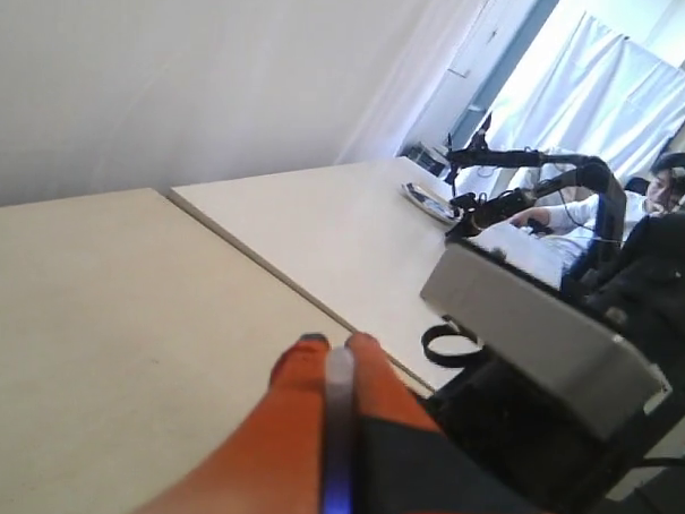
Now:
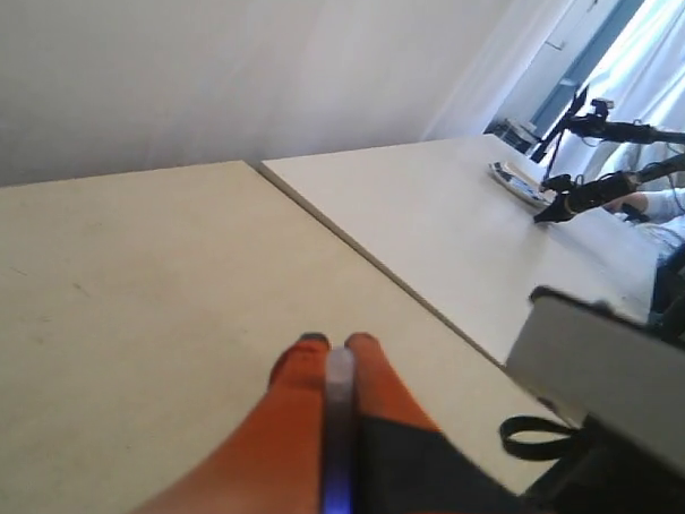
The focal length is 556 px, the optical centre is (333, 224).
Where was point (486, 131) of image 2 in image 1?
[399, 154]
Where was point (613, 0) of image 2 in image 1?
[510, 32]
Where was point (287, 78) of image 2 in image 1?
[195, 105]
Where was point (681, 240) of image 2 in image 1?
[580, 249]
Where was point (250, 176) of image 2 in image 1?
[159, 202]
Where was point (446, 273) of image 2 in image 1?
[360, 290]
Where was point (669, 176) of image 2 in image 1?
[560, 191]
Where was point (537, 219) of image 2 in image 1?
[448, 235]
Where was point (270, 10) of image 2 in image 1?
[172, 38]
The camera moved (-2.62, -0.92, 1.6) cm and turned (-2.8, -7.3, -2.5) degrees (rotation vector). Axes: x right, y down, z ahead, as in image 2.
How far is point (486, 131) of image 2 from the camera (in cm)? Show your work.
Match in image 1: (399, 154)
Lens distortion: small
Without the rotation = (399, 154) rotated by (2.8, 7.3, 2.5) degrees = (477, 129)
Parallax in x = 477 - 486 = -9 px, too small to triangulate
Depth: about 196.3 cm
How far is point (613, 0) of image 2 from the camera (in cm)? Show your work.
Match in image 1: (510, 32)
Lens distortion: small
Without the rotation = (510, 32) rotated by (2.8, 7.3, 2.5) degrees = (606, 0)
Parallax in x = 606 - 613 = -7 px, too small to triangulate
Depth: about 314.7 cm
